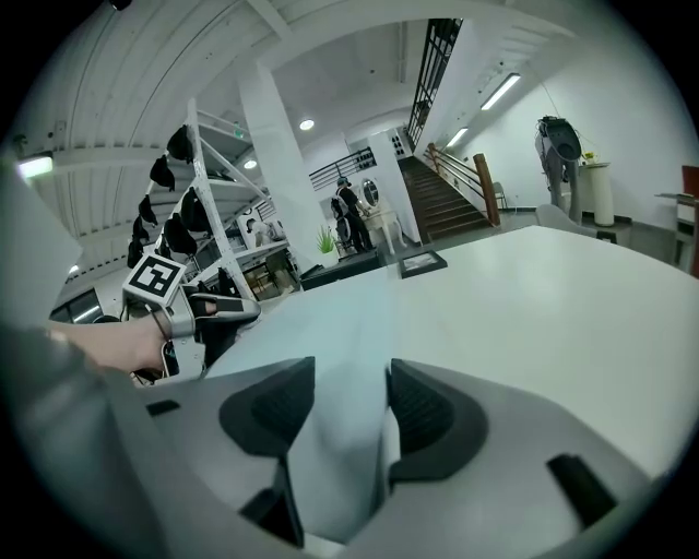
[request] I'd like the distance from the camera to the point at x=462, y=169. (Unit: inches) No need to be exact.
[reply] 116
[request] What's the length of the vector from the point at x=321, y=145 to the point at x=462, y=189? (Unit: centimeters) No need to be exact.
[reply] 494
